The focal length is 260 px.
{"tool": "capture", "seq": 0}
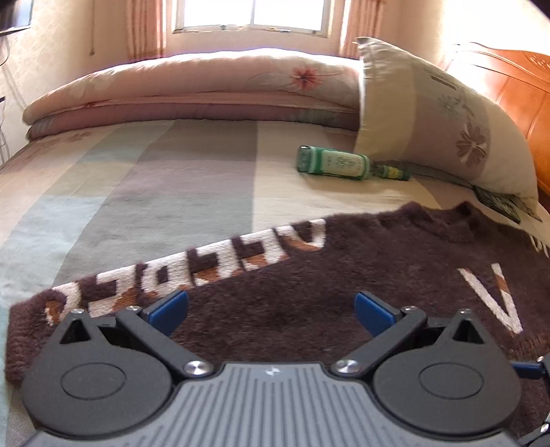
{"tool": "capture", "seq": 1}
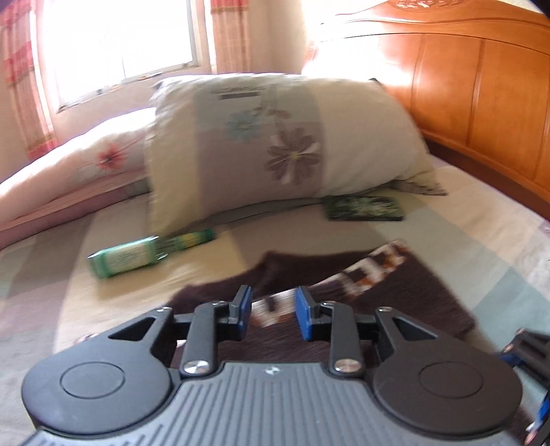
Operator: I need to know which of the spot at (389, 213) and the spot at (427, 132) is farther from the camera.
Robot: the spot at (427, 132)
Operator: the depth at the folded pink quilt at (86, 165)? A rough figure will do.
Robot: 503 millimetres
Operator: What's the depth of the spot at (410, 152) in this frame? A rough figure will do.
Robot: 496 millimetres
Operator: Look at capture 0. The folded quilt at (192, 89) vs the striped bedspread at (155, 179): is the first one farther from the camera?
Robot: yes
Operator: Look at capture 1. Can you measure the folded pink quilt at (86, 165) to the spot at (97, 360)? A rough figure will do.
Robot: 647 millimetres
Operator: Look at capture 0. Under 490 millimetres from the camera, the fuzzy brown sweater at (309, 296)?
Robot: yes
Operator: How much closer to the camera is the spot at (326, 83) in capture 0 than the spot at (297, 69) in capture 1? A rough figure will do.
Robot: 1127 millimetres
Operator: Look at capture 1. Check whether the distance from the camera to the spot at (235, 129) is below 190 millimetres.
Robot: no
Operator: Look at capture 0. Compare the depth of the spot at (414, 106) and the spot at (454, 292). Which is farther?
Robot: the spot at (414, 106)
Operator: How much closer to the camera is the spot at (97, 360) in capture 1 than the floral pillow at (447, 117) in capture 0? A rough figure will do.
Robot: 372 millimetres
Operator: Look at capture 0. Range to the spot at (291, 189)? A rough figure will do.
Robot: 390 millimetres
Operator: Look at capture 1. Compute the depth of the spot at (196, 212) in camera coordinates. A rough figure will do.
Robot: 453 millimetres
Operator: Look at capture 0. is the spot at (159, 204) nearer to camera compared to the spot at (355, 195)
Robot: yes
